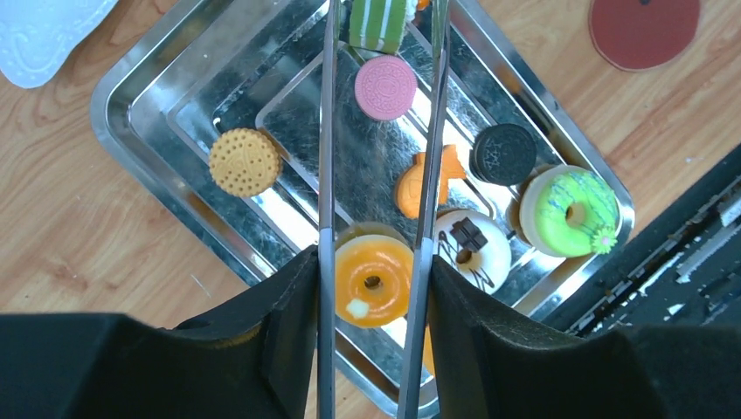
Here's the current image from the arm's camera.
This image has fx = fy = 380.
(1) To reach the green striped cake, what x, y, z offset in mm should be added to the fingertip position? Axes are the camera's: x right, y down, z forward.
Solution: (2, -144, 92)
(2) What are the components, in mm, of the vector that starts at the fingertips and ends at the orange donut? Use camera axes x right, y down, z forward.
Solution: (-1, 31, 122)
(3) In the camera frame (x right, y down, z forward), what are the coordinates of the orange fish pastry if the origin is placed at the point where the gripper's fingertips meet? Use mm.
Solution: (23, -36, 117)
